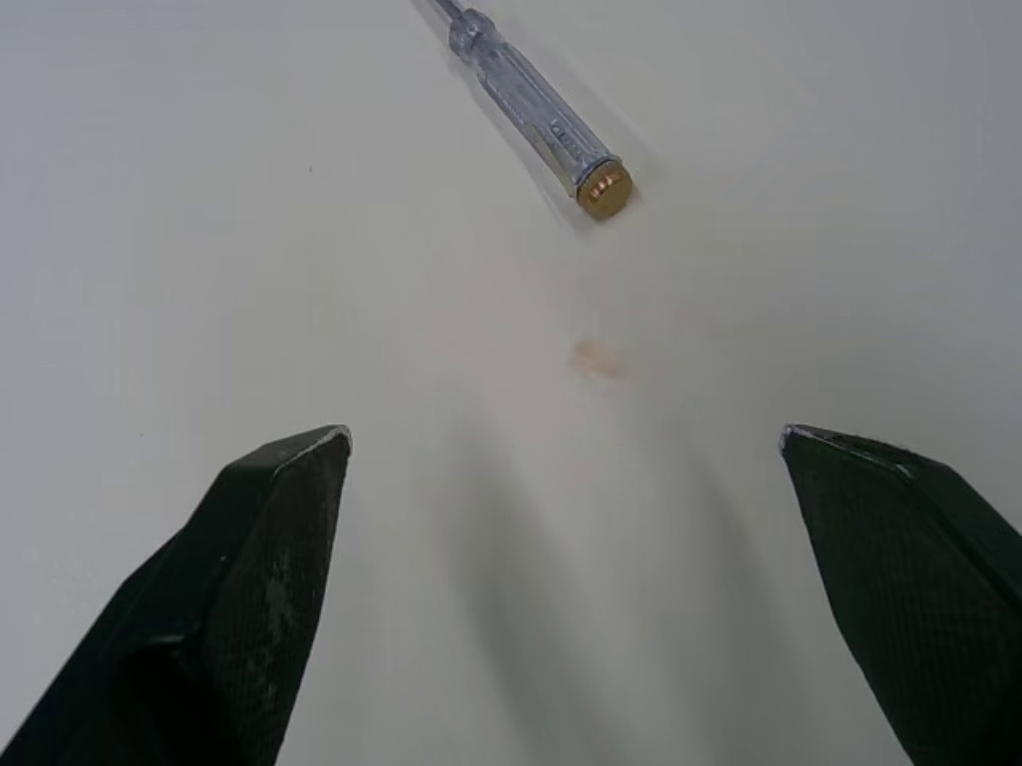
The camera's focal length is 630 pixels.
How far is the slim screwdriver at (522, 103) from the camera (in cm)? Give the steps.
True size: about 1.4 cm
Edge pixels: (507, 117), (547, 81)
Size in pixels = sqrt((547 - 507)^2 + (117 - 81)^2) = 54 px
Depth = focal length * true size / size in pixels = 630 * 1.4 / 54 = 16.3 cm
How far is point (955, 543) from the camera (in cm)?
6.4
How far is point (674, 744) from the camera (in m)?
0.117
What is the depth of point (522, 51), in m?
0.167
